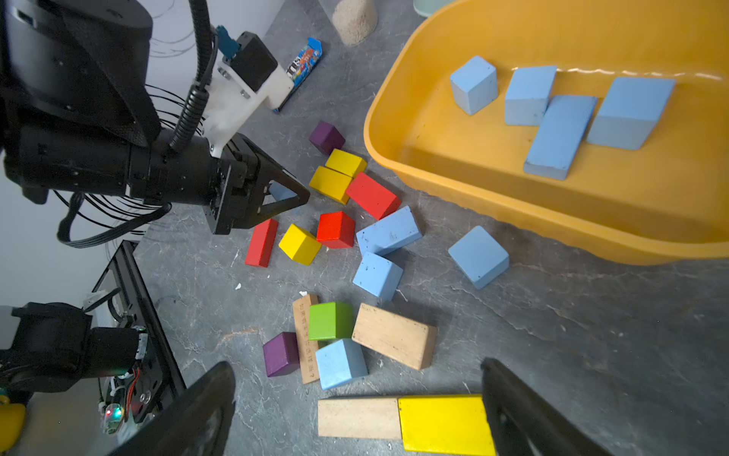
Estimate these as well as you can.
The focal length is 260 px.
What's the camera's distance to the grey tabletop near [552, 335]? Use m. Just the number.
Answer: 0.173
How far does the camera sit from the spot at pixel [439, 51]? Use m. Just the number.
Answer: 0.259
Could you estimate how far the yellow tub near [393, 98] is from the camera? Use m. Just the number.
Answer: 0.249
Kindly provide the distance between the spot at pixel [240, 415] and the yellow tub near [393, 98]. Use m. Just the number.
Answer: 0.350
